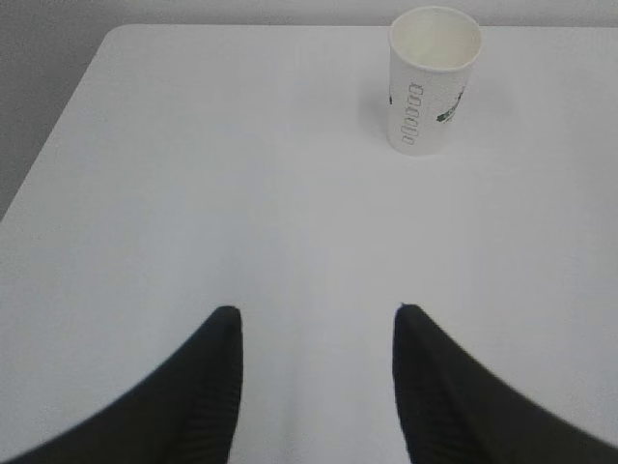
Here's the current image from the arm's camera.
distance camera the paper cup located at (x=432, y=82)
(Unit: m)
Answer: 0.398 m
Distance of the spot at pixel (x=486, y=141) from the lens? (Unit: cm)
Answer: 49.3 cm
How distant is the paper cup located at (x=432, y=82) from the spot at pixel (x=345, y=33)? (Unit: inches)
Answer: 10.2 in
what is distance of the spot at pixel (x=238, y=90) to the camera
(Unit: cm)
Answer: 55.7 cm
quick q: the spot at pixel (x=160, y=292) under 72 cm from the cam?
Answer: yes
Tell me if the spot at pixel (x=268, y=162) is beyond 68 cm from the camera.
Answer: no
